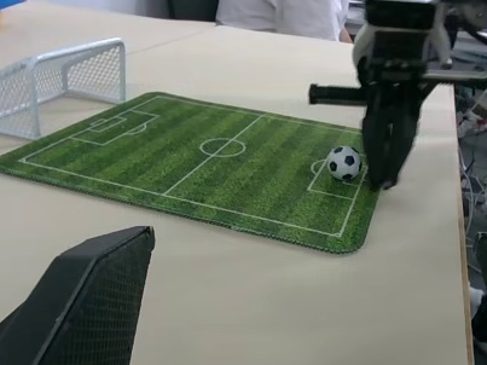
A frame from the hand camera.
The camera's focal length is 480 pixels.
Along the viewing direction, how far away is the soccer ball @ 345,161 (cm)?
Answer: About 31.5 centimeters
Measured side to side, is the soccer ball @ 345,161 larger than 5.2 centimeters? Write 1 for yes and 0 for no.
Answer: 0
